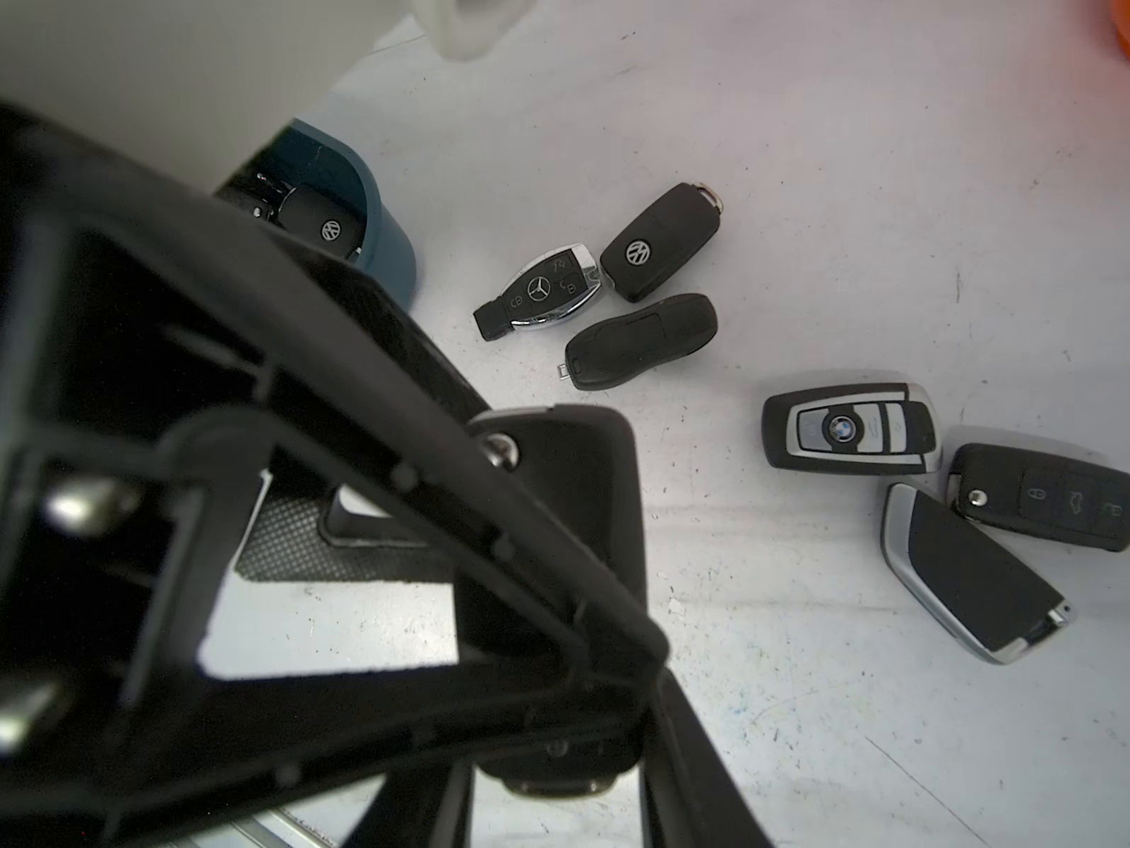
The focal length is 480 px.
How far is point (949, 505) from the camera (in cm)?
21.5
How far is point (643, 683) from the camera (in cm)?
8.0
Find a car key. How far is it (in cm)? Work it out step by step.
Location: (1031, 492)
Opposite edges: (1039, 536), (1055, 455)
Size in the image = sqrt((1055 - 1039)**2 + (536 - 455)**2) = 83 px
Actual size ~ 3.3 cm
Depth = focal length * actual size / size in the image = 480 * 3.3 / 83 = 19.1 cm
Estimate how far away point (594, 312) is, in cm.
27.2
